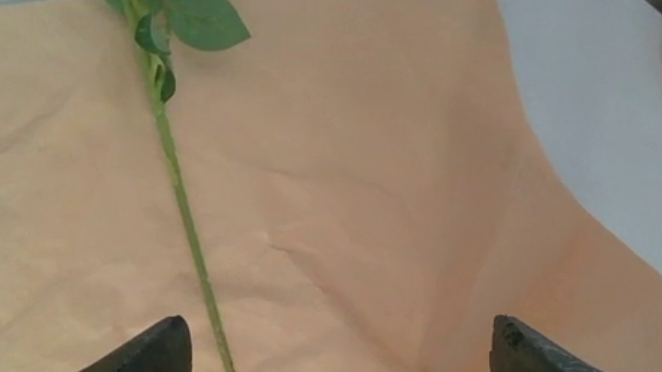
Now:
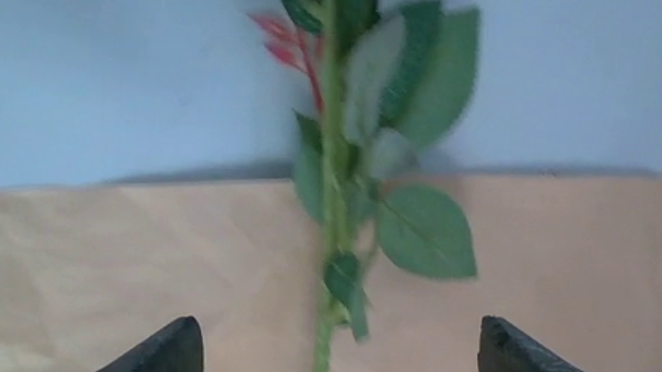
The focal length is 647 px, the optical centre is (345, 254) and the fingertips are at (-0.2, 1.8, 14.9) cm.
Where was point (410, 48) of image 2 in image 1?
out of view
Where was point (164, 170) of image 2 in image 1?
out of view
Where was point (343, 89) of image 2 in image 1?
out of view
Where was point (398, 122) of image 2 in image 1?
out of view
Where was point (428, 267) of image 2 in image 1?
[215, 43]
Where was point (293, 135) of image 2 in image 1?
out of view
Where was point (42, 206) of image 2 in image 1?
out of view
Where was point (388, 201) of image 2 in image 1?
[170, 2]
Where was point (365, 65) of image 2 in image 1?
out of view
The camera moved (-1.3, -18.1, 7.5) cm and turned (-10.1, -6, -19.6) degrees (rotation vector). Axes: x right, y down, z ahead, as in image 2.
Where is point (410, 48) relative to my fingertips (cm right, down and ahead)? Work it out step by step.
In image 1: out of view, so can't triangulate
Depth ~ 19.8 cm
Right of the camera = (x - centre x) * depth / focal length = (410 - 345) * 19.8 / 647 = 2.0 cm
Down from the camera = (y - centre y) * depth / focal length = (48 - 254) * 19.8 / 647 = -6.3 cm
From the fingertips = (right, down, depth) - fingertips = (2.0, -6.3, 19.8) - (-0.2, 1.8, 14.9) = (2.2, -8.1, 4.9) cm
Between the fingers? no
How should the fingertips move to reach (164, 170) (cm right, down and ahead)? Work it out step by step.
In image 1: out of view, so can't triangulate
Depth ~ 19.9 cm
Right of the camera = (x - centre x) * depth / focal length = (164 - 345) * 19.9 / 647 = -5.6 cm
Down from the camera = (y - centre y) * depth / focal length = (170 - 254) * 19.9 / 647 = -2.6 cm
From the fingertips = (right, down, depth) - fingertips = (-5.6, -2.6, 19.9) - (-0.2, 1.8, 14.9) = (-5.4, -4.4, 5.0) cm
Between the fingers? no
